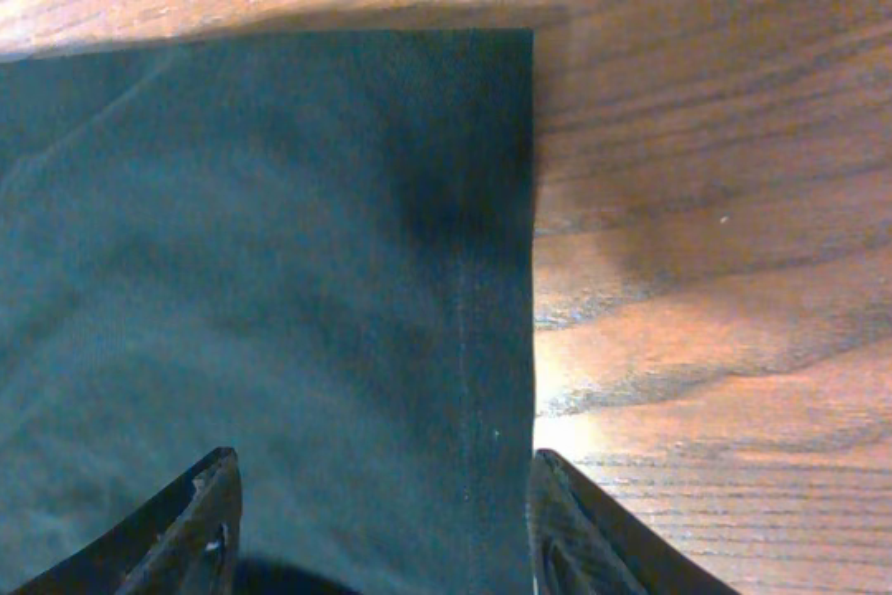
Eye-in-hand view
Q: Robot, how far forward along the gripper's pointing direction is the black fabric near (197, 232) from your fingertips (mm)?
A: Around 99 mm
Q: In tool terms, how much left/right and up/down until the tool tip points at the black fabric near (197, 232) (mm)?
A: Left 63 mm, up 16 mm
